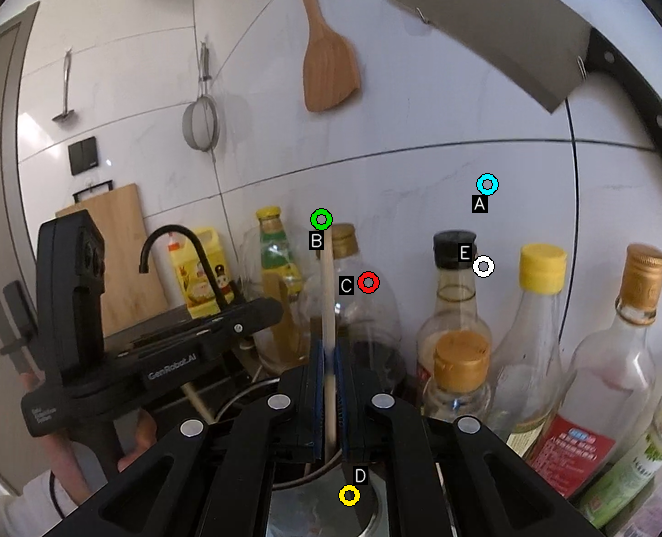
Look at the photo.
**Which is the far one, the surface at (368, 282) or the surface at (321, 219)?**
The surface at (321, 219).

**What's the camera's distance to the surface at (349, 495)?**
5.6 inches.

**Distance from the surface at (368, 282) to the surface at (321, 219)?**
7.2 inches.

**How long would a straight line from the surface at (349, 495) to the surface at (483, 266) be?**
8.1 inches.

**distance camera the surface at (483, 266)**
8.5 inches.

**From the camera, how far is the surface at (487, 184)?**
7.4 inches.

